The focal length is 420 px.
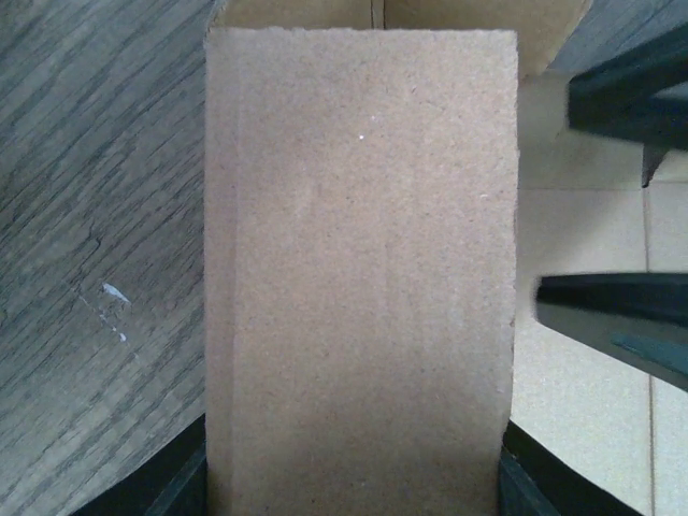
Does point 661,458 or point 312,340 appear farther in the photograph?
point 661,458

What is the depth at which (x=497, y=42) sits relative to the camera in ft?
0.202

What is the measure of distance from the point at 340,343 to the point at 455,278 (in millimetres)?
19

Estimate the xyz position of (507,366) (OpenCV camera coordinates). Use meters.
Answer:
(0.023, 0.015, 0.062)

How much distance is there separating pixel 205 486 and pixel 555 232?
0.155m

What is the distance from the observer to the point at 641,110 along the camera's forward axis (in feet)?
0.357

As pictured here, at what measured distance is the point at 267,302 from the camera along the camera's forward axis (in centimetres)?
6.1

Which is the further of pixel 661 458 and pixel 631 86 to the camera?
pixel 661 458

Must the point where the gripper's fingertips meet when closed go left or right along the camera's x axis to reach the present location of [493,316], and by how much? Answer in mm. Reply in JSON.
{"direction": "right", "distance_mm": 21}

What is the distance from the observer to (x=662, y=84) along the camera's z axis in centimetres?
10.0

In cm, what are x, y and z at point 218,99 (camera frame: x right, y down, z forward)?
(-1.9, -2.4, 6.3)

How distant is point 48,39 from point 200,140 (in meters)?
0.066

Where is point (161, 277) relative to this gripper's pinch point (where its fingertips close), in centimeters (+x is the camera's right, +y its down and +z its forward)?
(-7.3, -2.8, 6.8)

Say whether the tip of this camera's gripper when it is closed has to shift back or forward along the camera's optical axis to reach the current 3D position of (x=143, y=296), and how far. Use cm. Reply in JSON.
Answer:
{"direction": "forward", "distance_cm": 6.8}

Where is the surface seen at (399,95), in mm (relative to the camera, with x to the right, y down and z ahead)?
(7, -24, 61)

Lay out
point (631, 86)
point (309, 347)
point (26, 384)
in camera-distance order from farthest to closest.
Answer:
point (26, 384), point (631, 86), point (309, 347)

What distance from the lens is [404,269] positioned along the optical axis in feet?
0.201

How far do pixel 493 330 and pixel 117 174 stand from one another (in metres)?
0.153

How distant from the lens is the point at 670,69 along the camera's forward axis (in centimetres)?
9.6

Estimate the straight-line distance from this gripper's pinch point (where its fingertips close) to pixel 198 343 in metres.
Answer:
0.092

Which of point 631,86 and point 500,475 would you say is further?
point 631,86

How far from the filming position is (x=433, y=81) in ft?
0.202

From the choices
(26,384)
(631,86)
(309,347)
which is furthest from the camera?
(26,384)

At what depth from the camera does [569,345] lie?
170 millimetres

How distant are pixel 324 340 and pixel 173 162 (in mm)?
128

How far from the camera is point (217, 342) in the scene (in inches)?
2.42

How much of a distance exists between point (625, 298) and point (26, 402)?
0.664 ft
